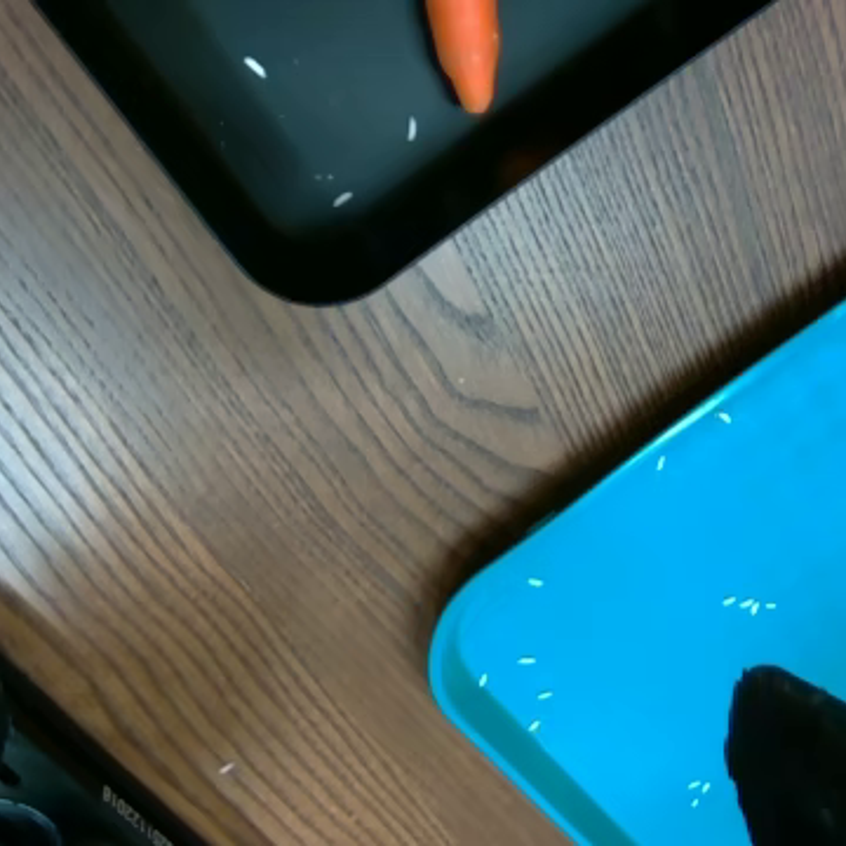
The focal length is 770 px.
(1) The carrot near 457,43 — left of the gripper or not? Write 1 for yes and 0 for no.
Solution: 0
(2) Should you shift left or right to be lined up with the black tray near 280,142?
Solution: left
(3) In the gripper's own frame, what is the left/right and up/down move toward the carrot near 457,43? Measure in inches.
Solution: right: 1, then up: 3
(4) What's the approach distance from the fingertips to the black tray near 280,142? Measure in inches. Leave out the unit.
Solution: 6
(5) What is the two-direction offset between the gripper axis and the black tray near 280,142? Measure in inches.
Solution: left: 1, then up: 2
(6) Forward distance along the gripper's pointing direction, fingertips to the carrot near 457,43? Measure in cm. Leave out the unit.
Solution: 14
